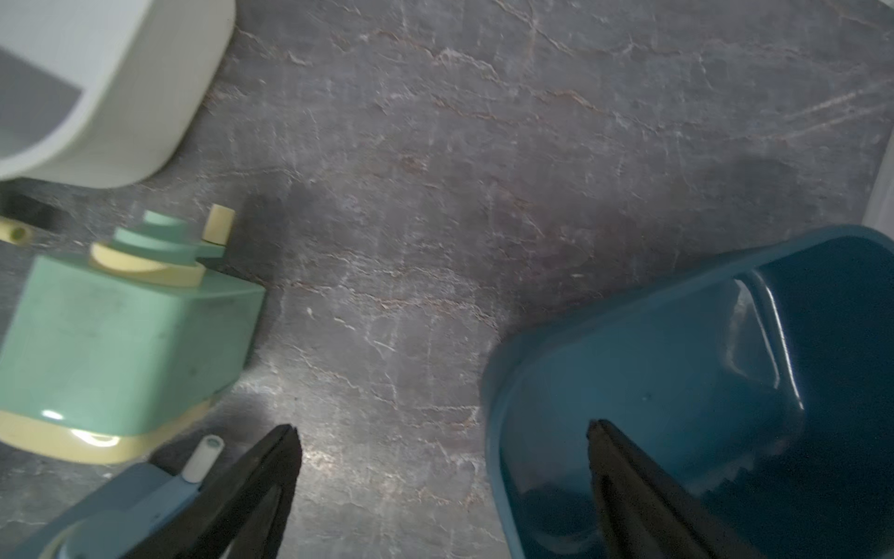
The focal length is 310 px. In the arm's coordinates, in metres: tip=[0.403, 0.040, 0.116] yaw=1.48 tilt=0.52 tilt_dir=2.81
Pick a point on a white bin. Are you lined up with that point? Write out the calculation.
White bin: pixel (107, 66)
Where the gripper would land: (420, 362)
Gap right in the picture ≈ -0.129 m
Gap up in the picture ≈ 0.126 m
Picture right, in the arm's axes = (cos(yaw), sin(yaw)) = (cos(1.48), sin(1.48)) = (0.091, 0.996)
Picture up, in the arm's axes = (-sin(yaw), cos(yaw)) = (-0.996, 0.091)
Move = gap right × picture right + gap up × picture up = -0.129 × (0.091, 0.996) + 0.126 × (-0.996, 0.091) = (-0.137, -0.117) m
Target = tip + move = (0.403, 0.040) + (-0.137, -0.117) = (0.266, -0.077) m
Length of the move = √((-0.137)² + (-0.117)²) = 0.180 m
Lined up (within 0.02 m)? 0.180 ≥ 0.02, so no
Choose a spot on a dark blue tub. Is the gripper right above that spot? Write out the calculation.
Dark blue tub: pixel (737, 364)
Where the gripper would land: (420, 362)
Gap right in the picture ≈ 0.231 m
Gap up in the picture ≈ -0.006 m
Picture right, in the arm's axes = (cos(yaw), sin(yaw)) = (cos(1.48), sin(1.48)) = (0.091, 0.996)
Picture up, in the arm's axes = (-sin(yaw), cos(yaw)) = (-0.996, 0.091)
Move = gap right × picture right + gap up × picture up = 0.231 × (0.091, 0.996) + (-0.006) × (-0.996, 0.091) = (0.027, 0.230) m
Target = tip + move = (0.403, 0.040) + (0.027, 0.230) = (0.430, 0.270) m
Length of the move = √(0.027² + 0.230²) = 0.232 m
Lined up (within 0.02 m)? 0.232 ≥ 0.02, so no
